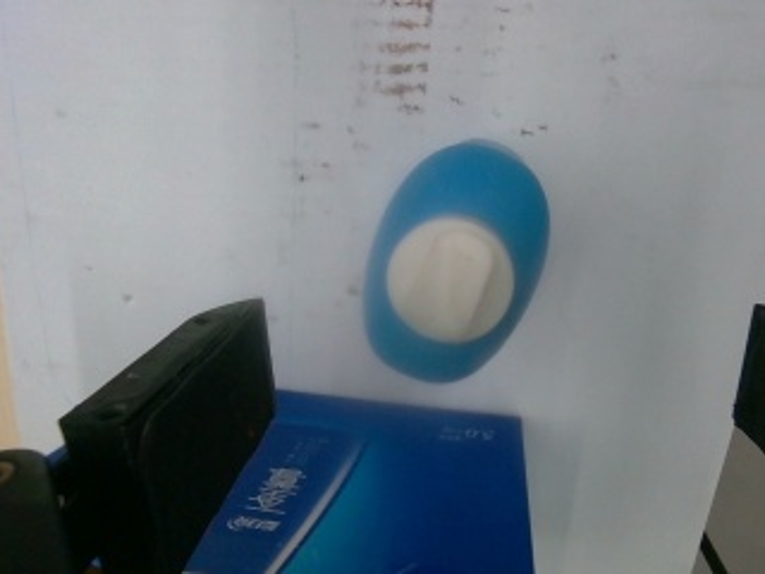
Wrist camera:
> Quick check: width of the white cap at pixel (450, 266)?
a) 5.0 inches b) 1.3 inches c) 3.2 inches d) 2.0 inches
b) 1.3 inches
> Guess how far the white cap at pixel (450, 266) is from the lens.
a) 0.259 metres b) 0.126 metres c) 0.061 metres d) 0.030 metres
b) 0.126 metres
